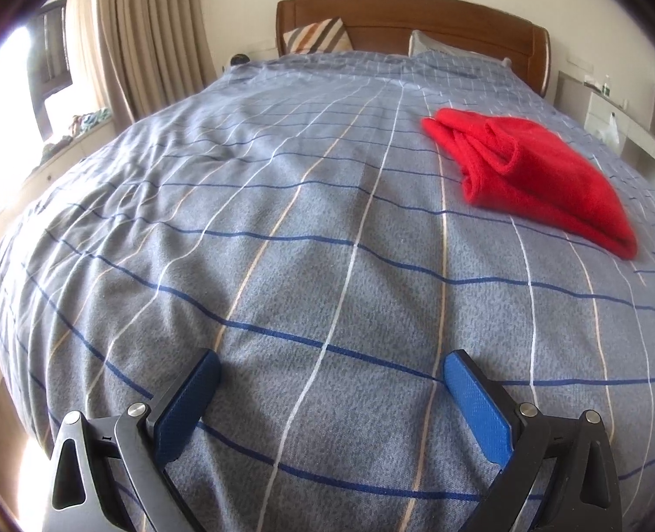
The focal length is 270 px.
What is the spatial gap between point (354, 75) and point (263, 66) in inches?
17.36

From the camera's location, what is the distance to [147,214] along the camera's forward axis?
18.1cm

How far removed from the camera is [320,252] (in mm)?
130

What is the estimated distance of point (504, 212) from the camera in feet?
0.499

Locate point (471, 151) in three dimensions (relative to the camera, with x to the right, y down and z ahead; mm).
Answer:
(111, -90, 173)

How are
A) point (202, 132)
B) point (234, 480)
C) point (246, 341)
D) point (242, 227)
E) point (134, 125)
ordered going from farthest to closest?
point (134, 125) > point (202, 132) > point (242, 227) > point (246, 341) > point (234, 480)

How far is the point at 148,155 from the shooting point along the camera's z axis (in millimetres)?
295

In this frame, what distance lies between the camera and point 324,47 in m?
1.234

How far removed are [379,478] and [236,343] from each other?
0.074 metres

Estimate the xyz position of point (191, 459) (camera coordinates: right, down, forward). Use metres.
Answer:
(-0.050, 0.070, 0.069)

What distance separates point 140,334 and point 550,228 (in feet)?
0.833

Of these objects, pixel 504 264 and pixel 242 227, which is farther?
pixel 242 227

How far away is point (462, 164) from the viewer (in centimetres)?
19.6

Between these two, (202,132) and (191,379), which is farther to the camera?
(202,132)

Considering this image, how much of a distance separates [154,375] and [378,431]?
90mm

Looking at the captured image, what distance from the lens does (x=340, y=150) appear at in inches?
8.82

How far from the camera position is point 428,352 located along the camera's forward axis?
92mm

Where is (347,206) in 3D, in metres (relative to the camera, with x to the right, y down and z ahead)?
(0.012, -0.034, 0.153)

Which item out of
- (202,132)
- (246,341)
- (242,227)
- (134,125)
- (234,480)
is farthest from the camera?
(134,125)

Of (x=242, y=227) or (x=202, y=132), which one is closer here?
(x=242, y=227)

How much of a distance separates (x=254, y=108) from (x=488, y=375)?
0.449 meters

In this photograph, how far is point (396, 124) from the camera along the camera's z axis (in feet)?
0.942
